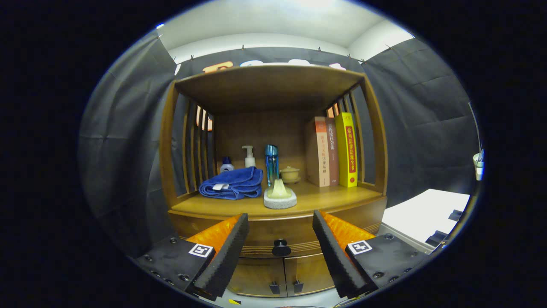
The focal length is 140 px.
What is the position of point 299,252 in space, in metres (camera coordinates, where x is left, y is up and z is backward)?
(-0.051, -0.247, -0.255)

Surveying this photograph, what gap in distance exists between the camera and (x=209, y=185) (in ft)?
1.283

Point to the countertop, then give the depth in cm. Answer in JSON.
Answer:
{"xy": [324, 195], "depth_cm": 39.0}

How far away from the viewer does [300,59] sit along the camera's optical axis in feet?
3.696

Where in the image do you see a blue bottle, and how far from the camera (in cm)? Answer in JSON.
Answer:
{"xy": [270, 165], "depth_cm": 63.2}

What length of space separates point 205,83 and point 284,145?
0.486 metres

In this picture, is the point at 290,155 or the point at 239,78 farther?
the point at 290,155

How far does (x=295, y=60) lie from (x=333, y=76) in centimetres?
118.2

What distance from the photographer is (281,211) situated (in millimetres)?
293

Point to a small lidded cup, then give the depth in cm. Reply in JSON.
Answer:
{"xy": [289, 174], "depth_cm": 59.6}

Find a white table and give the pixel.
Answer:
(427, 214)

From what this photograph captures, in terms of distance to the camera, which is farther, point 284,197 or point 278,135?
point 278,135

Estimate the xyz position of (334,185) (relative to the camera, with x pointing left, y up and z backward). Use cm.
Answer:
(-21.6, -11.4, -49.1)

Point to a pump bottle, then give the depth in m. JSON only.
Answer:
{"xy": [249, 157], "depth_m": 0.640}

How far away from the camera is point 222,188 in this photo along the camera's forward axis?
15.32 inches

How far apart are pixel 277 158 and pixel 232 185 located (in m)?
0.281

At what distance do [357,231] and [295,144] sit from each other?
0.632 m

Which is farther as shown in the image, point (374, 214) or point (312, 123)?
point (312, 123)

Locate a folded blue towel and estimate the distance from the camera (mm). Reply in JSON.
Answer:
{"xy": [233, 182], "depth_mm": 415}

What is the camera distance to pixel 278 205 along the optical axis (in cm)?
31.2

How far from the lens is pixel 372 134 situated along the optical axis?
3.491 feet

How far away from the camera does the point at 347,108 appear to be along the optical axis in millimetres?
463

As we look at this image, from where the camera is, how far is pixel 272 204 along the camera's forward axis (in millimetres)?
316
